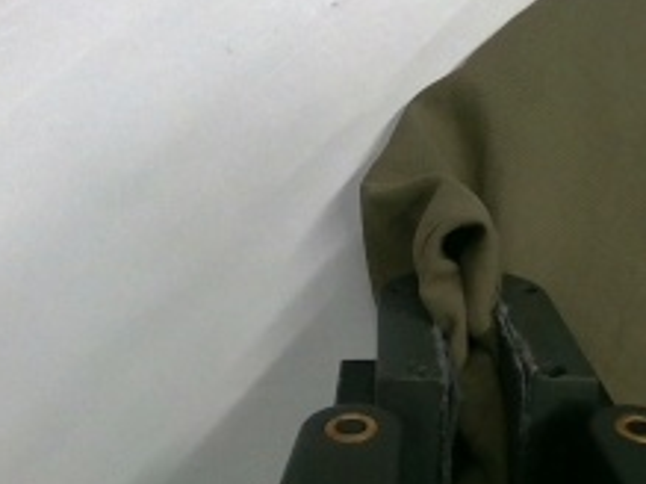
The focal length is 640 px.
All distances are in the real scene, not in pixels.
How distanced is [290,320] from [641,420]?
0.211ft

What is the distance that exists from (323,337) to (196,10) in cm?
7.7

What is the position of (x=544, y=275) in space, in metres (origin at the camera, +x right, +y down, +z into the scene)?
(0.038, 0.006, 0.107)

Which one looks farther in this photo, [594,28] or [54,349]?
[594,28]

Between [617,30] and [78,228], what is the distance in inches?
4.75

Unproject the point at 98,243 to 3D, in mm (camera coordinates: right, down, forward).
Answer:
(-40, 1, 122)

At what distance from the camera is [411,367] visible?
78 millimetres

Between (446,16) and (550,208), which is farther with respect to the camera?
(446,16)

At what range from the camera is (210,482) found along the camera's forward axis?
10.5 centimetres

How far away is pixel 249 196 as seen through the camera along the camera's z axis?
0.13 metres

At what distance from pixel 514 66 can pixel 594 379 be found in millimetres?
76

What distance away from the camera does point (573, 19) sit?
0.14 meters

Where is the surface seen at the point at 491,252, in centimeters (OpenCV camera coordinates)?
(2.5, 0.2, 9.3)

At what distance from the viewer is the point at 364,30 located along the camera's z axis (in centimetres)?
14.3

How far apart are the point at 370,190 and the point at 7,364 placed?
0.07 metres

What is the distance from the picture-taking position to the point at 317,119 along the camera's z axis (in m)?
0.13

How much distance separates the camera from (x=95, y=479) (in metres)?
0.10

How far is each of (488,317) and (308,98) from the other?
2.60 inches

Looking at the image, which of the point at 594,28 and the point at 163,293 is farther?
the point at 594,28

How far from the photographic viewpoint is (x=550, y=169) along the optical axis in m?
0.12

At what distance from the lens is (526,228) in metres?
0.11
